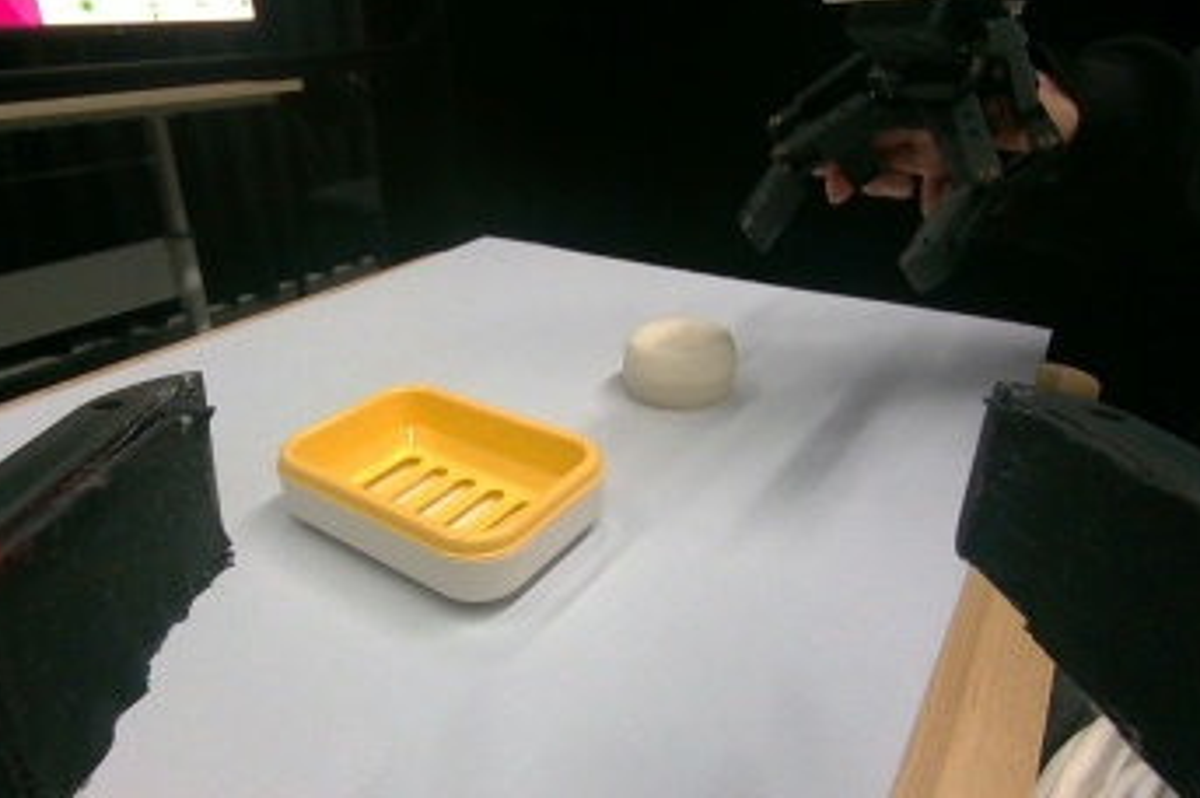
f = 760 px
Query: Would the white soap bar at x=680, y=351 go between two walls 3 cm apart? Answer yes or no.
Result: No
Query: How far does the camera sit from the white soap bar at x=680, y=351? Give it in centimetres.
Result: That's 43.2 cm.
